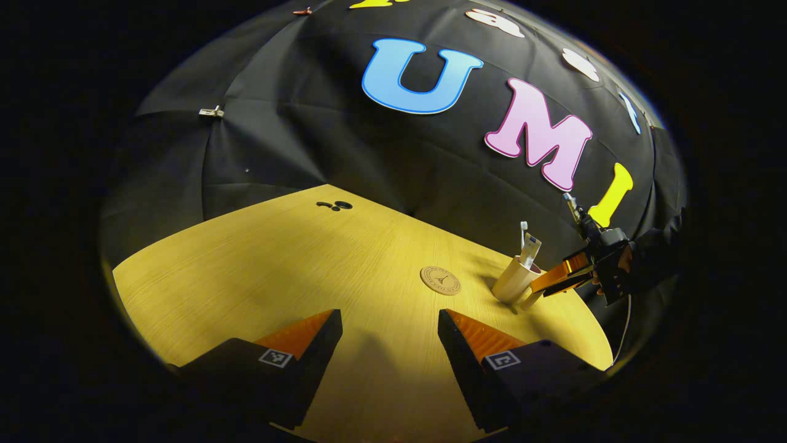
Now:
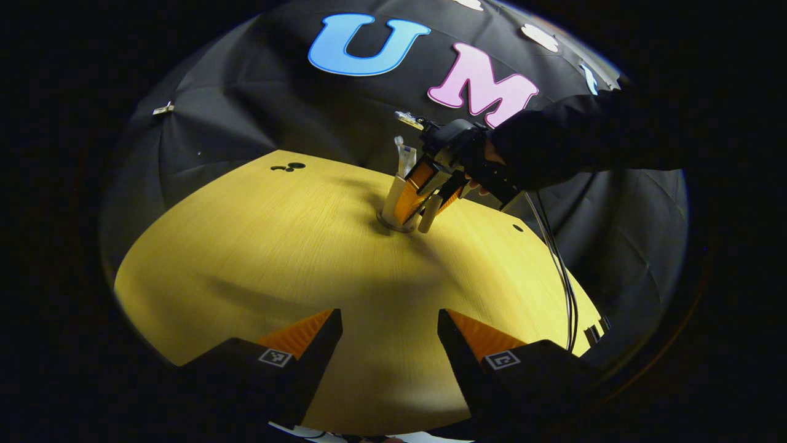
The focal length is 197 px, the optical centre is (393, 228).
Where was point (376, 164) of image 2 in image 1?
[425, 215]
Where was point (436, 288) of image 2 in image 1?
hidden
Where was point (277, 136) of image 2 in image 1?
[327, 169]
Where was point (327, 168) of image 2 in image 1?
[374, 212]
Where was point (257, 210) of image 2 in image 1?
[290, 250]
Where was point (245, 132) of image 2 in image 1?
[295, 158]
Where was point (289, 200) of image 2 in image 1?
[328, 243]
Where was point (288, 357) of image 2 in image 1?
on the gripper
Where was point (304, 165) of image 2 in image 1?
[351, 205]
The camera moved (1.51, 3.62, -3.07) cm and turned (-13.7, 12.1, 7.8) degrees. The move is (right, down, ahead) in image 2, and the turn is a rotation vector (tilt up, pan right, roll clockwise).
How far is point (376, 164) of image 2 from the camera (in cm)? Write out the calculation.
In image 1: (425, 215)
Lens distortion: too large to triangulate
Depth ≈ 63.5 cm
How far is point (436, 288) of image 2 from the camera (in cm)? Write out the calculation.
In image 1: hidden, so can't triangulate
Depth ≈ 27.6 cm
